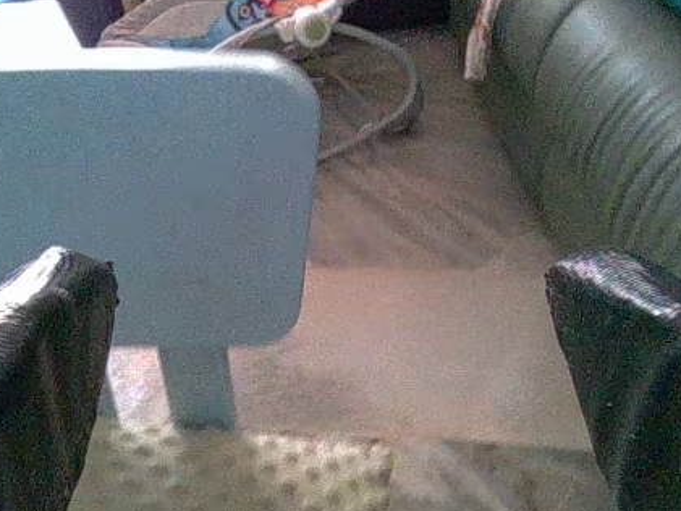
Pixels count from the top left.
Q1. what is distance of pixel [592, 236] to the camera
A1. Measured from the camera, pixel [592, 236] is 834mm away.

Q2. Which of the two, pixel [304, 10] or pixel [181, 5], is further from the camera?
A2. Between pixel [304, 10] and pixel [181, 5], the more distant from the lens is pixel [181, 5].

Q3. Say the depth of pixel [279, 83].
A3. From where the picture was taken, pixel [279, 83] is about 327mm away.

